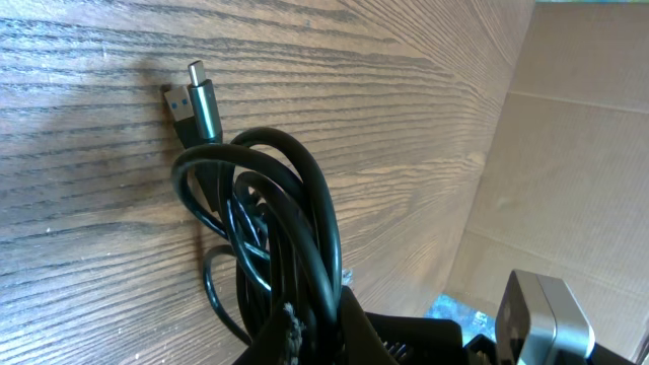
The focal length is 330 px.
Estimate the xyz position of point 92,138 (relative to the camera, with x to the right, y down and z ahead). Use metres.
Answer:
(-0.087, -0.017, 0.123)

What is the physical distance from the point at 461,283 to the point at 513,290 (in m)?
0.868

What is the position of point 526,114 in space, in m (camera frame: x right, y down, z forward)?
(0.497, -0.171, 0.807)

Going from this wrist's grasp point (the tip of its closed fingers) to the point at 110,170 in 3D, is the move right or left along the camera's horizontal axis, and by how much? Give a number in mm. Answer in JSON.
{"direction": "left", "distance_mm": 85}

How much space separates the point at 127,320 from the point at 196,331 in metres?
0.050

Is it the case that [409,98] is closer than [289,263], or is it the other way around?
[289,263]

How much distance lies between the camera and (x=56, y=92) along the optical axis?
110mm

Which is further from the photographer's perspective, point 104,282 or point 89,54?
point 104,282

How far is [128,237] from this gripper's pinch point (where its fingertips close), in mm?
101

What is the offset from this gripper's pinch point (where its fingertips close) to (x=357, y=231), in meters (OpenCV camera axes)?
(0.034, 0.017, 0.251)

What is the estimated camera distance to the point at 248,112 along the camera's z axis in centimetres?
17.9

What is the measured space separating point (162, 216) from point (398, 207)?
1.041 feet

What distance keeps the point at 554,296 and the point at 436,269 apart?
2.163 feet

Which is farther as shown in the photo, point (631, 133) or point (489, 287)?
point (489, 287)

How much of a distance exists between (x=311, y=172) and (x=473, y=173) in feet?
2.546

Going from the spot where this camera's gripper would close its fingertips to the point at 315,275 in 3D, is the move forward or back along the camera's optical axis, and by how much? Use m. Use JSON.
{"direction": "back", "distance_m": 0.017}

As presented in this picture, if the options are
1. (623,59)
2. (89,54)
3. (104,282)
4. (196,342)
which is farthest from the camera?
(623,59)

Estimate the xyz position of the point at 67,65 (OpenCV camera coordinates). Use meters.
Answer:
(-0.087, -0.040, 0.110)

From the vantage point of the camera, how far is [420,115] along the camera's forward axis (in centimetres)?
38.9

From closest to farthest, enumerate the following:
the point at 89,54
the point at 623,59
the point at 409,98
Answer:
the point at 89,54
the point at 409,98
the point at 623,59

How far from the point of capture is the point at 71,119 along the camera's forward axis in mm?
115

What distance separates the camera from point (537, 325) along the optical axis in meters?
0.136

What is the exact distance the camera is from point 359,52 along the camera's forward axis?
0.811 ft

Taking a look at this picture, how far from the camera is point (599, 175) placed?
0.737 metres

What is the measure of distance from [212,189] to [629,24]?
933 millimetres

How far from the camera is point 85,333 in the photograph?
0.143 meters

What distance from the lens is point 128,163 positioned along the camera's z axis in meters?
0.136
